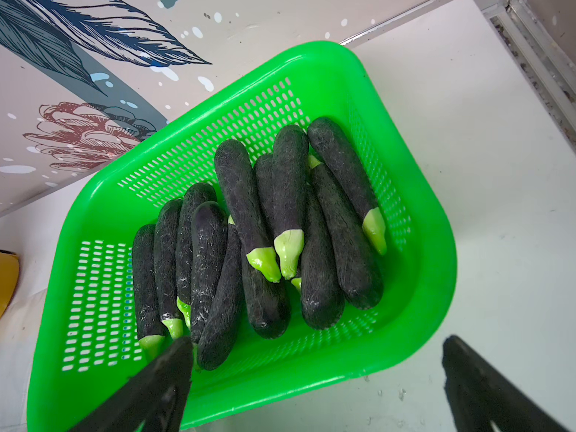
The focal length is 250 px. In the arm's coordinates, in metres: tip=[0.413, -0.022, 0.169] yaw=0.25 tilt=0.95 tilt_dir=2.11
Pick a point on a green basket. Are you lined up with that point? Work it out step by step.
Green basket: at (313, 82)
Spot straight below the gripper: (358, 342)
Gap right in the picture ≈ -0.036 m
Gap up in the picture ≈ 0.226 m
Picture right, in the arm's axes = (cos(yaw), sin(yaw)) = (cos(0.25), sin(0.25)) = (0.969, 0.247)
Picture up, in the arm's axes = (-sin(yaw), cos(yaw)) = (-0.247, 0.969)
Move = gap right * picture right + gap up * picture up = -0.036 * (0.969, 0.247) + 0.226 * (-0.247, 0.969) = (-0.091, 0.210) m
Goal = tip + move = (0.413, -0.022) + (-0.091, 0.210) = (0.322, 0.188) m
Length of the move = sqrt((-0.091)^2 + 0.210^2) = 0.229 m
Lined up (within 0.02 m)? 0.229 >= 0.02, so no
